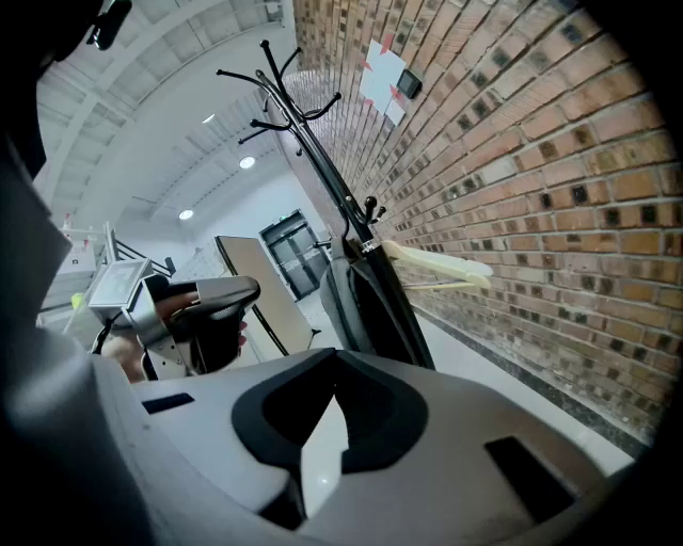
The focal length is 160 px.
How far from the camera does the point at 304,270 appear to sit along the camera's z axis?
5475 mm

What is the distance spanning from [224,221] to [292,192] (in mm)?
2699

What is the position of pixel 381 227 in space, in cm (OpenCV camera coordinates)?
(34.9, -38.4, 135.3)

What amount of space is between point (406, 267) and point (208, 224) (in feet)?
22.234

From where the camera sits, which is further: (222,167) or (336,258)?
(222,167)

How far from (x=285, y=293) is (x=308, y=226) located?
339.3 cm

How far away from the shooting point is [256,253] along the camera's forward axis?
2.116 meters

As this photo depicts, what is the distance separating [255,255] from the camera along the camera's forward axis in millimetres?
2054

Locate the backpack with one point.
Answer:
(359, 305)

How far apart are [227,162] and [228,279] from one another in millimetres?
6650

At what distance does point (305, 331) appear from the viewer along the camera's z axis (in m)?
2.237

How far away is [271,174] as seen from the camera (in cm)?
487.5

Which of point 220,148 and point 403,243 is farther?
point 220,148

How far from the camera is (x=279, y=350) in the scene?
159.5cm

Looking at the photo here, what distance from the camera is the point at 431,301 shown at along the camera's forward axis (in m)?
1.151

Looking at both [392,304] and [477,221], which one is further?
[477,221]

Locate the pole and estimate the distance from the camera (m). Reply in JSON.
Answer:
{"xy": [321, 160], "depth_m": 0.327}

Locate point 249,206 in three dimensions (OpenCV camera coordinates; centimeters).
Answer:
(-318.4, -227.4, 494.9)

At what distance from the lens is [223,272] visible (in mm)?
1476
